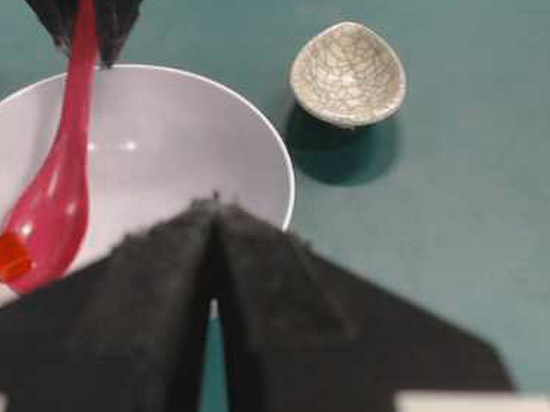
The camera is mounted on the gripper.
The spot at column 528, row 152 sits 50.0 centimeters from the camera.
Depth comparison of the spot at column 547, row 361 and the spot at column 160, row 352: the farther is the spot at column 547, row 361.
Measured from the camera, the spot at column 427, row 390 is 6.2 centimeters away.
